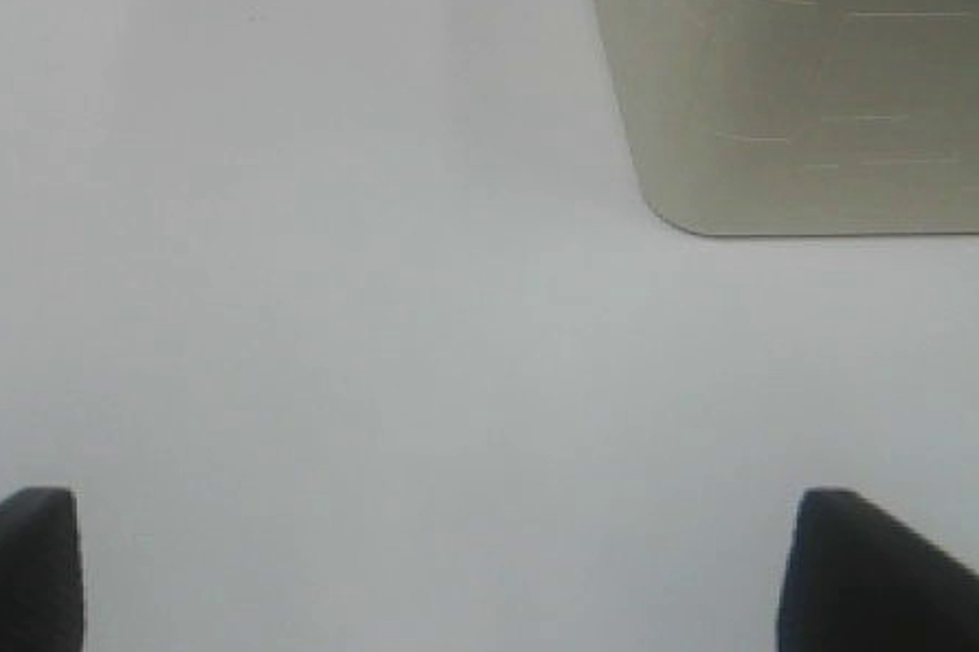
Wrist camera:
> How much does the wrist need to advance for the fingertips to be even with the cream bin seen at (x=854, y=38)? Reply in plain English.
Still 29.8 cm.
> By how much, and which way, is the cream bin seen at (x=854, y=38) off to the side of the gripper? Reply in plain English.
Probably 15.7 cm right.
> In this wrist-cam shot, should you move up or down to point straight at the cream bin seen at (x=854, y=38)? Reply in plain English.
Head up to aim at the cream bin seen at (x=854, y=38).
